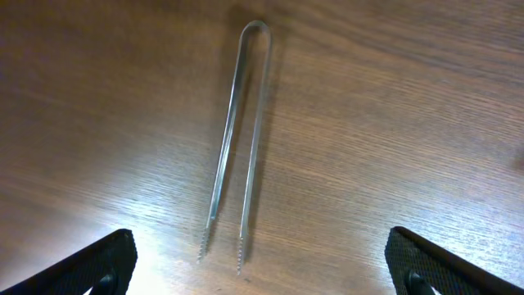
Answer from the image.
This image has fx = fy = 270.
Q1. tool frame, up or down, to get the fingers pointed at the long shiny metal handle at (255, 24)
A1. Up.

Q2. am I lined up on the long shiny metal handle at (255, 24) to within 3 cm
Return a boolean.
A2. False

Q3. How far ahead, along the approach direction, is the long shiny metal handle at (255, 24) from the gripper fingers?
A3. 0.150 m forward.

